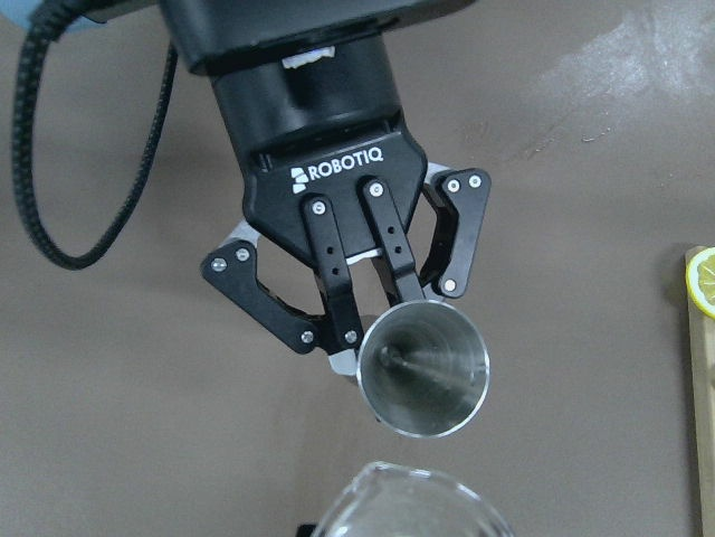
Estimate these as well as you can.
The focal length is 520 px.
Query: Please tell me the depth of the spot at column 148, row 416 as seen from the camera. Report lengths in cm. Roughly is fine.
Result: 36 cm or so.
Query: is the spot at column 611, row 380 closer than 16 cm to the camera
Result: no
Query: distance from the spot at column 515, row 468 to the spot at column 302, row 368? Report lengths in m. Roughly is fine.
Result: Best guess: 0.17 m.
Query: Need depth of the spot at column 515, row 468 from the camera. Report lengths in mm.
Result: Close to 366 mm.
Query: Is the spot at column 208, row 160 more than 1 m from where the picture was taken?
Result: no
